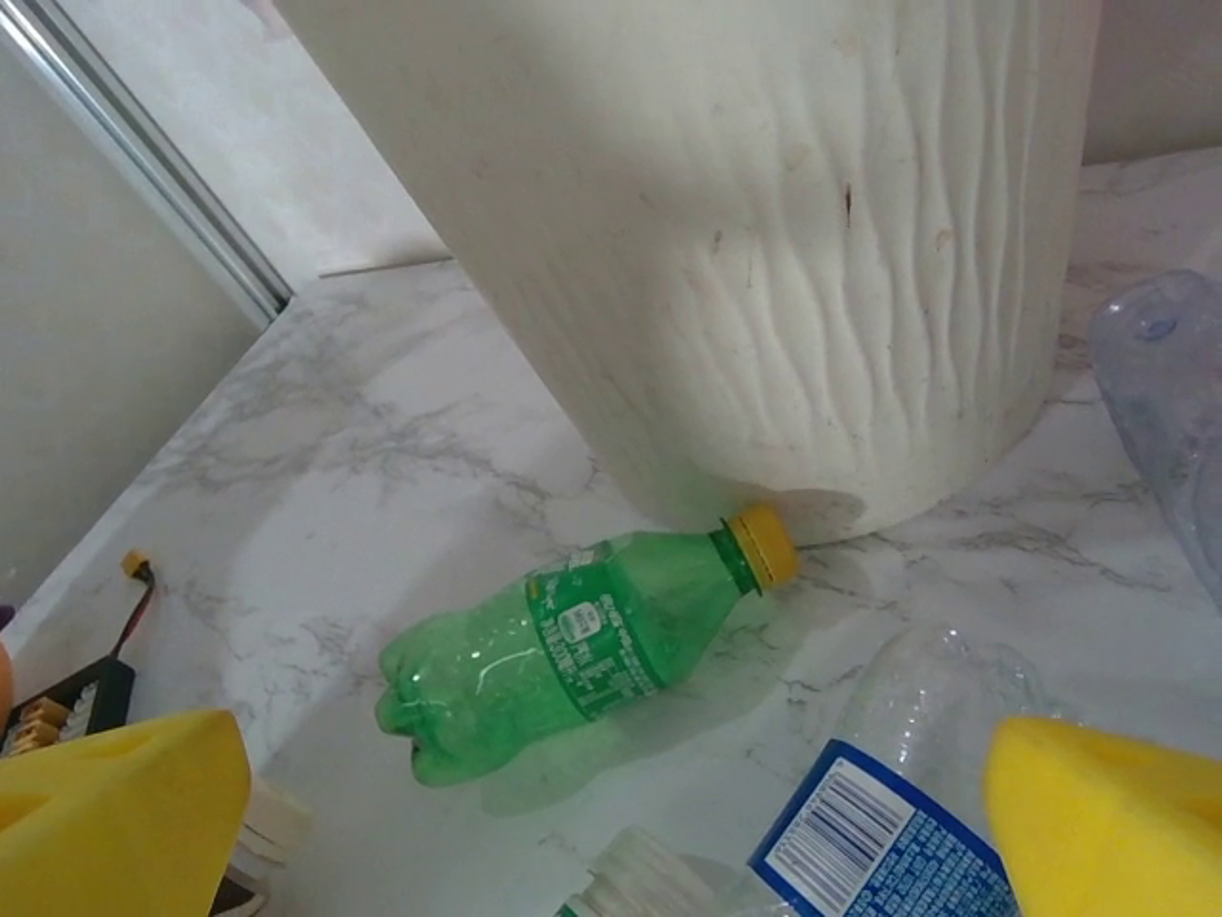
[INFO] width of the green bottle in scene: 5.3 centimeters
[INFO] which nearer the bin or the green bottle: the bin
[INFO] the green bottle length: 15.9 centimeters
